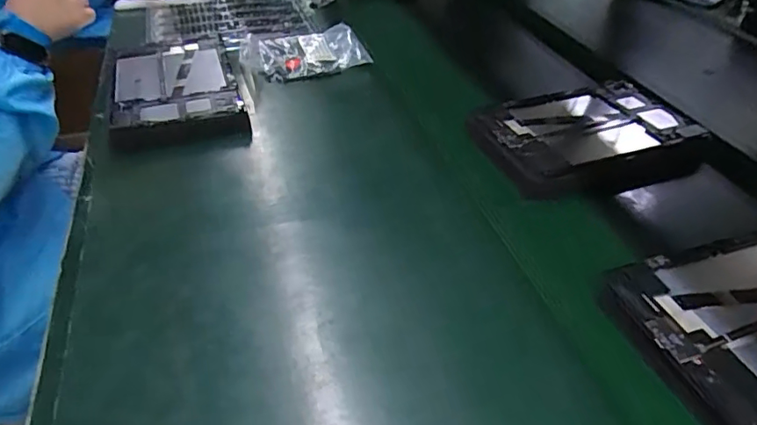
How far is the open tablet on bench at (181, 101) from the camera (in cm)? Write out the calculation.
Endpoints: (109, 100), (252, 100)
Real span ~ 18.6 cm
Apparent span = 252 - 109 = 143 px
Focal length ~ 530 px
Depth = focal length * real span / apparent span = 530 * 18.6 / 143 = 68.9 cm
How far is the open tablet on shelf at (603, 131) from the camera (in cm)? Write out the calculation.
Endpoints: (492, 160), (693, 120)
Real span ~ 23.6 cm
Apparent span = sqrt((693 - 492)**2 + (160 - 120)**2) = 205 px
Depth = focal length * real span / apparent span = 530 * 23.6 / 205 = 61.0 cm
